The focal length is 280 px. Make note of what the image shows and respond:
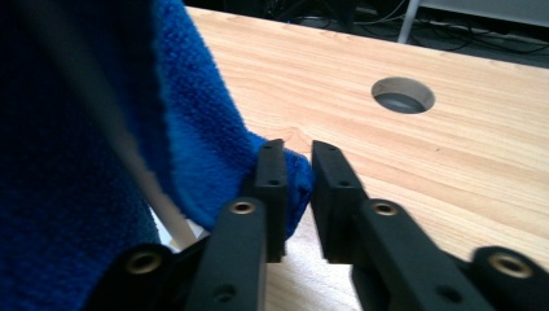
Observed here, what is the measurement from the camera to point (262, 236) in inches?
2.38

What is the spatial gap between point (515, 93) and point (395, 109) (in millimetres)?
100

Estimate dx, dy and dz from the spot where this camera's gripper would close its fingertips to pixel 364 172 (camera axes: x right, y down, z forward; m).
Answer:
(0.050, 0.005, 0.069)

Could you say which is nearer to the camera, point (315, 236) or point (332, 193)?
point (332, 193)

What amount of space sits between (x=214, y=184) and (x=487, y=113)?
22.3cm

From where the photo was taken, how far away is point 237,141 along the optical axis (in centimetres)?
9.1

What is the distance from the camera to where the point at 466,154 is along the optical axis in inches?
7.38

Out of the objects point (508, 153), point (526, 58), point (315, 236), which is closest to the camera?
point (315, 236)

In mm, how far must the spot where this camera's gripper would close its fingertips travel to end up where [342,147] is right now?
95

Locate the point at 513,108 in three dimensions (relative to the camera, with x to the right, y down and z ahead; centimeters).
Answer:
(18.4, -3.6, 21.5)

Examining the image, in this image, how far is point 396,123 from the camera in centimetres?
21.0

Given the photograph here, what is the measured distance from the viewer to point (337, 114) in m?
0.220

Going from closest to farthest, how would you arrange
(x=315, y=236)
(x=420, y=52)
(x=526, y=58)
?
(x=315, y=236) → (x=420, y=52) → (x=526, y=58)

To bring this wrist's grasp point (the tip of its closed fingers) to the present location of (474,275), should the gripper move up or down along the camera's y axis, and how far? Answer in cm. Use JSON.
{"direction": "down", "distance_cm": 1.7}

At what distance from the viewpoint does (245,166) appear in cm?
9.5

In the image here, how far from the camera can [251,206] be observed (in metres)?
0.070

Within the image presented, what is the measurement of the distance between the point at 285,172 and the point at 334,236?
2.3 cm

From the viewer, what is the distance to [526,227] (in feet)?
0.500

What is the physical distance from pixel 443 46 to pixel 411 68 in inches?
60.22

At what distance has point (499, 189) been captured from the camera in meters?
0.168

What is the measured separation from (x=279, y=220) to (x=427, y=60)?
0.852 ft

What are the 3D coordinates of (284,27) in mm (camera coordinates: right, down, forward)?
(12, -146, 322)

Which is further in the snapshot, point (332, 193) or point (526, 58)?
point (526, 58)

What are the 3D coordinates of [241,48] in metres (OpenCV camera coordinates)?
(-0.034, -0.112, 0.297)

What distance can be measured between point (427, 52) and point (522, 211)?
0.176 meters

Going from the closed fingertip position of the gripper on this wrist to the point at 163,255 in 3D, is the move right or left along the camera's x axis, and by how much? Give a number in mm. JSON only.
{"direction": "left", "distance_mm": 32}

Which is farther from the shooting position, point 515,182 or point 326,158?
point 515,182
